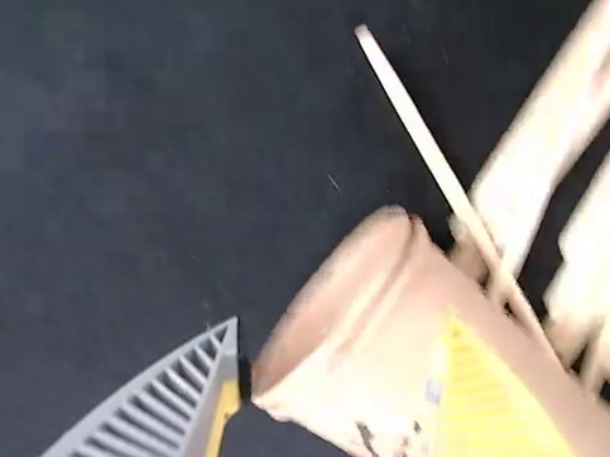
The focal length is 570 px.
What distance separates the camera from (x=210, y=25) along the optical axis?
25.2cm

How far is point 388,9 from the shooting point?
0.750ft

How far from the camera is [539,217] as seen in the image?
0.216m

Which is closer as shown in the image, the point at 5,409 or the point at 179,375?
the point at 179,375

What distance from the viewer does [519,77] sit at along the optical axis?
0.707 feet

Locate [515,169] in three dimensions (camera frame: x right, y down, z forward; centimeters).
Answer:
(7.8, -2.2, 21.6)

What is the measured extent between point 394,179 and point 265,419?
0.389 ft

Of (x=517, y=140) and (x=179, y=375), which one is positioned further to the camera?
(x=517, y=140)

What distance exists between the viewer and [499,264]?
0.217 meters

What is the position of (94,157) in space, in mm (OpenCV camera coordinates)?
(-99, -34, 268)

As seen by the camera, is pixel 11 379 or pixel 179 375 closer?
pixel 179 375

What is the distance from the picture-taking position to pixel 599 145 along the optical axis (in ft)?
0.685

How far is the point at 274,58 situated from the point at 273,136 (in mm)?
32

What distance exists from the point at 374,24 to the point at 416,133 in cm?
4.7

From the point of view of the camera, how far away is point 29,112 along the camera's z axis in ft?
0.912

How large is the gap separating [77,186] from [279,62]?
113 mm

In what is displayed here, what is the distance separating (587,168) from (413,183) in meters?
0.061

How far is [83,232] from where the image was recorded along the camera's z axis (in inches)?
10.59

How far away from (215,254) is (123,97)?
85mm

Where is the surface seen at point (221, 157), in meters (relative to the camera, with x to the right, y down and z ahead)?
(-0.036, -0.031, 0.250)

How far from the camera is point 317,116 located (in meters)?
0.237
